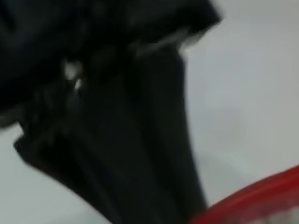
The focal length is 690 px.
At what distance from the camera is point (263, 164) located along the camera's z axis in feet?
1.558

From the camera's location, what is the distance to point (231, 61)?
574 mm

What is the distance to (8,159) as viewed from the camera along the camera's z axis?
0.601 meters

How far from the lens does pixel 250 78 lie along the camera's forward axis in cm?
54.7

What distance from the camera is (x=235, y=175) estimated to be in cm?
47.7

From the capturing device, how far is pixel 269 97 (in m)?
0.523

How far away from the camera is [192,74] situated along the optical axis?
0.582 metres
